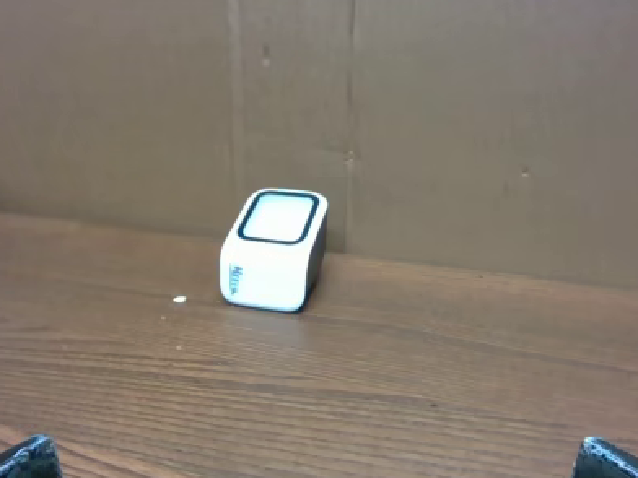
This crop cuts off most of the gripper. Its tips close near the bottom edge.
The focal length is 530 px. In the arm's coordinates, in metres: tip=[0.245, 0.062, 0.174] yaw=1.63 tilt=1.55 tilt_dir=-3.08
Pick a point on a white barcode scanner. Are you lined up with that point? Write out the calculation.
White barcode scanner: pixel (272, 252)
Going straight down, the gripper lands: below the picture
Gap right in the picture ≈ -0.042 m
Gap up in the picture ≈ 0.394 m
Picture right, in the arm's axes = (cos(yaw), sin(yaw)) = (cos(1.63), sin(1.63)) = (-0.059, 0.998)
Picture up, in the arm's axes = (-sin(yaw), cos(yaw)) = (-0.998, -0.059)
Move = gap right × picture right + gap up × picture up = -0.042 × (-0.059, 0.998) + 0.394 × (-0.998, -0.059) = (-0.391, -0.065) m
New position = tip + move = (0.245, 0.062) + (-0.391, -0.065) = (-0.146, -0.003) m
Distance to move = √((-0.391)² + (-0.065)²) = 0.396 m
Lined up (within 0.02 m)? 0.396 ≥ 0.02, so no
